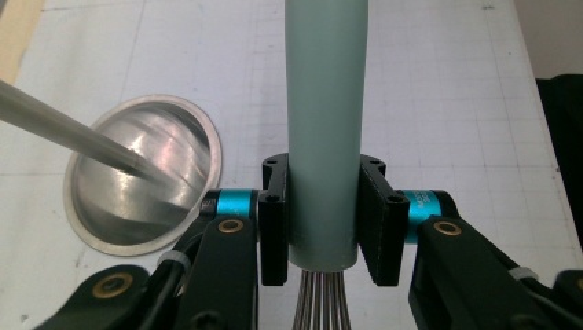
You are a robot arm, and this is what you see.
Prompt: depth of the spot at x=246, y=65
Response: 286 mm.

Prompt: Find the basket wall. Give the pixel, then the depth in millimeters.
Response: No basket wall in view, so I can't say.

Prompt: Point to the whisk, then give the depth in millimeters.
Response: x=327, y=124, 84 mm

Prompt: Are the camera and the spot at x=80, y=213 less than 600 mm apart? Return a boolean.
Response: True

